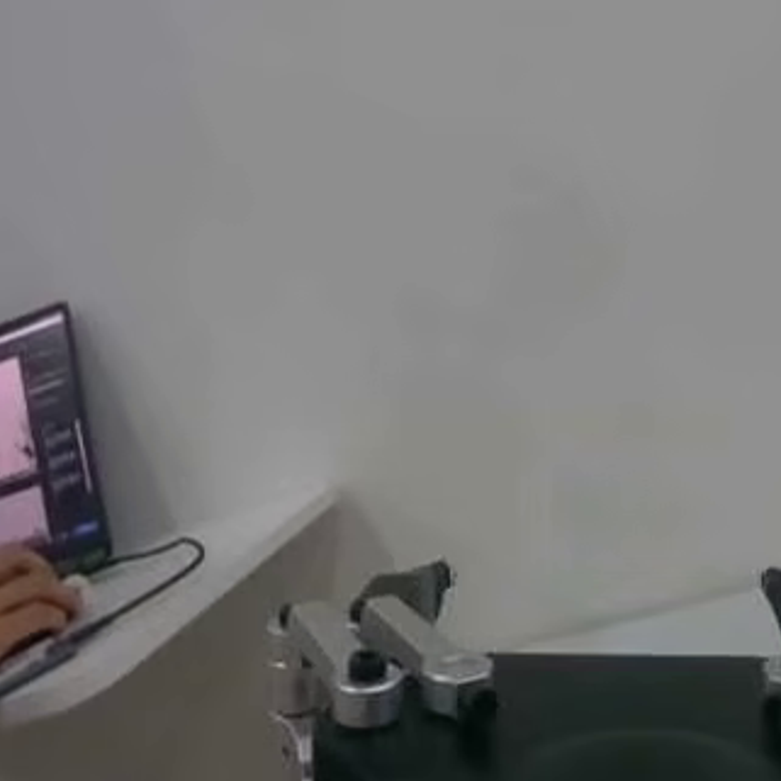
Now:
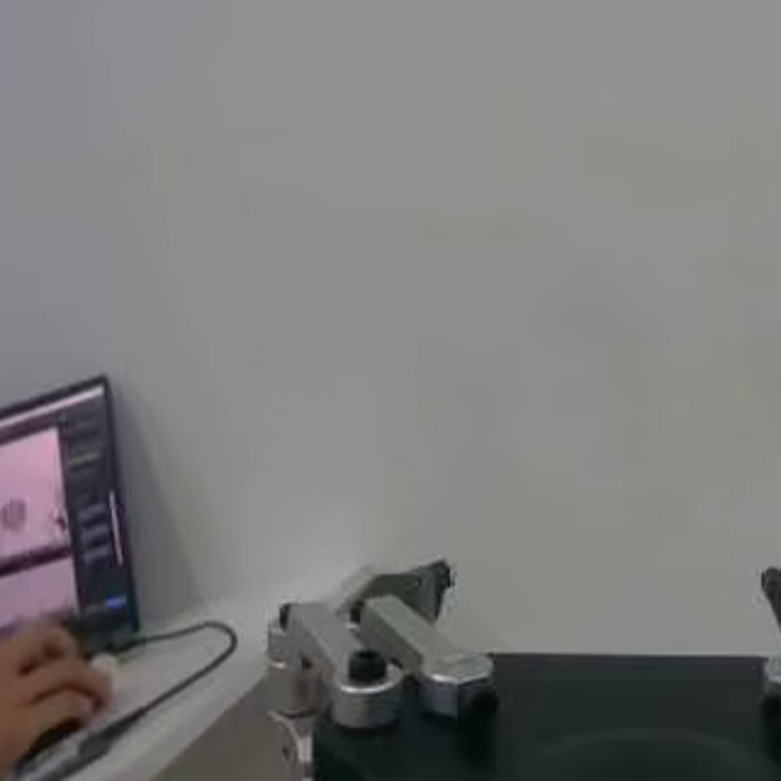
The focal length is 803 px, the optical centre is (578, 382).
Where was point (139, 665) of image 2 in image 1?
[112, 583]
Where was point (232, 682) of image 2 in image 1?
[203, 589]
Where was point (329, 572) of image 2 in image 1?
[299, 497]
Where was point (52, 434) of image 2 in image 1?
[13, 364]
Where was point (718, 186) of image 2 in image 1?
[680, 90]
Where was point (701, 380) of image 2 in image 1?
[666, 290]
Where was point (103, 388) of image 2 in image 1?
[63, 315]
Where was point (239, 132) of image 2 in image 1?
[188, 46]
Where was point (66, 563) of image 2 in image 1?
[35, 491]
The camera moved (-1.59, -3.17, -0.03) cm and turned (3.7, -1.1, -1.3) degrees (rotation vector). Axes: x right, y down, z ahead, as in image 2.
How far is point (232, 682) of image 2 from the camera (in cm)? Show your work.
In image 1: (203, 589)
Lens distortion: small
Without the rotation = (203, 589) rotated by (-3.7, 1.1, 1.3) degrees = (210, 635)
Parallax in y = 635 - 682 = -47 px
Pixels from centre = 635 - 382 = 253 px
Depth = (focal length × move down - pixels from centre × move ahead) / parallax = (803 × (-3.17) - 253 × (-0.03)) / (-47) = (-2545.51 - (-7.59)) / (-47) = -2537.92 / (-47) = 54.0 cm
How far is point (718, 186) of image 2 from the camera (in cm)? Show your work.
In image 1: (680, 90)
Lens distortion: small
Without the rotation = (680, 90) rotated by (-3.7, 1.1, 1.3) degrees = (699, 149)
Parallax in y = 149 - 186 = -37 px
Pixels from centre = 149 - 382 = -233 px
Depth = (focal length × move down - pixels from centre × move ahead) / parallax = (803 × (-3.17) - (-233) × (-0.03)) / (-37) = (-2545.51 - 6.99) / (-37) = -2552.5 / (-37) = 69.0 cm
